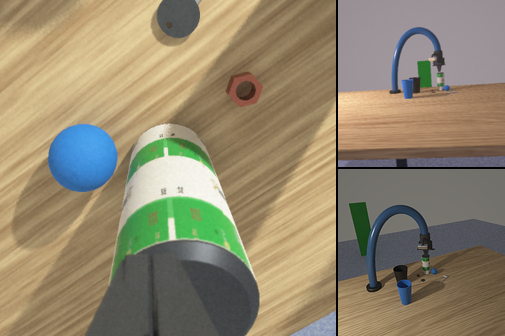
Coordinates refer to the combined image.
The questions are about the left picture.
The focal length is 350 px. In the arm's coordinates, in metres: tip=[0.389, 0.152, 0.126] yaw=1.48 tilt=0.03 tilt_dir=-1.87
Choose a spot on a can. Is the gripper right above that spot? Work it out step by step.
Can: pixel (186, 226)
Where the gripper would land: (153, 120)
Offset right in the image ≈ 0.012 m
Offset up in the image ≈ -0.001 m
Image right, in the arm's axes = (cos(yaw), sin(yaw)) = (cos(1.48), sin(1.48)) = (0.091, 0.996)
Image up, in the arm's axes = (-sin(yaw), cos(yaw)) = (-0.996, 0.091)
Move = offset right × image right + offset up × image up = 0.012 × (0.091, 0.996) + (-0.001) × (-0.996, 0.091) = (0.002, 0.012) m
Target = tip + move = (0.389, 0.152) + (0.002, 0.012) = (0.391, 0.164) m
Length of the move = √(0.002² + 0.012²) = 0.012 m
Lined up (within 0.02 m)? 0.012 < 0.02, so yes
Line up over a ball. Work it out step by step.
Ball: pixel (82, 158)
Where the gripper would land: (153, 120)
Offset right in the image ≈ -0.040 m
Offset up in the image ≈ -0.010 m
Image right, in the arm's axes = (cos(yaw), sin(yaw)) = (cos(1.48), sin(1.48)) = (0.091, 0.996)
Image up, in the arm's axes = (-sin(yaw), cos(yaw)) = (-0.996, 0.091)
Move = offset right × image right + offset up × image up = -0.040 × (0.091, 0.996) + (-0.010) × (-0.996, 0.091) = (0.006, -0.041) m
Target = tip + move = (0.389, 0.152) + (0.006, -0.041) = (0.395, 0.111) m
Length of the move = √(0.006² + (-0.041)²) = 0.041 m
Already lined up (within 0.02 m)? 0.041 ≥ 0.02, so no
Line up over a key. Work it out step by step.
Key: pixel (183, 9)
Where the gripper would land: (153, 120)
Offset right in the image ≈ 0.019 m
Offset up in the image ≈ 0.070 m
Image right, in the arm's axes = (cos(yaw), sin(yaw)) = (cos(1.48), sin(1.48)) = (0.091, 0.996)
Image up, in the arm's axes = (-sin(yaw), cos(yaw)) = (-0.996, 0.091)
Move = offset right × image right + offset up × image up = 0.019 × (0.091, 0.996) + 0.070 × (-0.996, 0.091) = (-0.068, 0.025) m
Target = tip + move = (0.389, 0.152) + (-0.068, 0.025) = (0.321, 0.177) m
Length of the move = √((-0.068)² + 0.025²) = 0.072 m
Already lined up (within 0.02 m)? 0.072 ≥ 0.02, so no
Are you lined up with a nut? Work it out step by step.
Nut: pixel (253, 92)
Where the gripper would land: (153, 120)
Offset right in the image ≈ 0.064 m
Offset up in the image ≈ 0.020 m
Image right, in the arm's axes = (cos(yaw), sin(yaw)) = (cos(1.48), sin(1.48)) = (0.091, 0.996)
Image up, in the arm's axes = (-sin(yaw), cos(yaw)) = (-0.996, 0.091)
Move = offset right × image right + offset up × image up = 0.064 × (0.091, 0.996) + 0.020 × (-0.996, 0.091) = (-0.014, 0.066) m
Target = tip + move = (0.389, 0.152) + (-0.014, 0.066) = (0.375, 0.218) m
Length of the move = √((-0.014)² + 0.066²) = 0.067 m
Lined up (within 0.02 m)? 0.067 ≥ 0.02, so no
